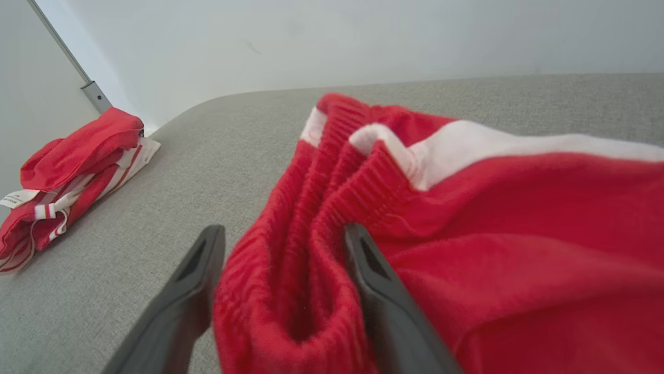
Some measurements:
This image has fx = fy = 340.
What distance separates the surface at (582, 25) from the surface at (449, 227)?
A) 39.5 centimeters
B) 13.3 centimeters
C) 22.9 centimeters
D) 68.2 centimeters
A
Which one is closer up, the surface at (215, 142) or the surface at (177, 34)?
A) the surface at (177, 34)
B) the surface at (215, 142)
B
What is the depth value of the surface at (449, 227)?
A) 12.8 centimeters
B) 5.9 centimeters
A
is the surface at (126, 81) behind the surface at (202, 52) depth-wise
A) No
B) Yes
B
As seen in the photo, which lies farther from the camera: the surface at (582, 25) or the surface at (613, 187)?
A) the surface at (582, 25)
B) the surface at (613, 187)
A
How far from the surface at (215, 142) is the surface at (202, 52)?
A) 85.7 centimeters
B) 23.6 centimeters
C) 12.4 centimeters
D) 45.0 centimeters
D
